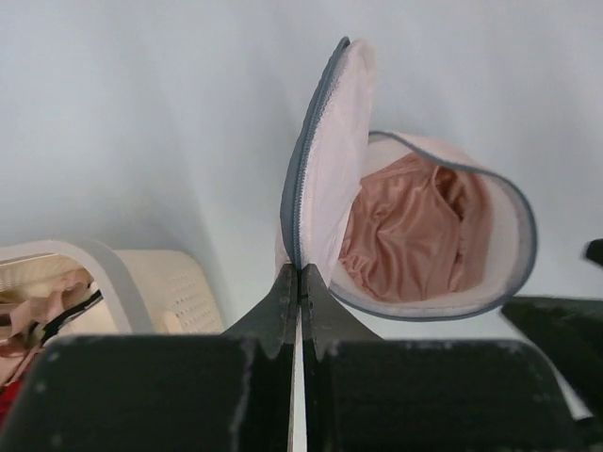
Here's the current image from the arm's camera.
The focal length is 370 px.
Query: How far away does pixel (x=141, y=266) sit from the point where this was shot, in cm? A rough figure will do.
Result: 29 cm.
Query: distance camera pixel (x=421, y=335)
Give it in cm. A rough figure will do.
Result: 40 cm.
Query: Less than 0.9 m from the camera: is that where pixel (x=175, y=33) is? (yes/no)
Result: Yes.
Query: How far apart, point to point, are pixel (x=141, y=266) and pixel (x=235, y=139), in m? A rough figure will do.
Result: 0.20 m.
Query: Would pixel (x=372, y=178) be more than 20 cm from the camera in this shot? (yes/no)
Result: Yes.
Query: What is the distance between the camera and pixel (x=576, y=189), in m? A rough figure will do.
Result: 0.39 m.
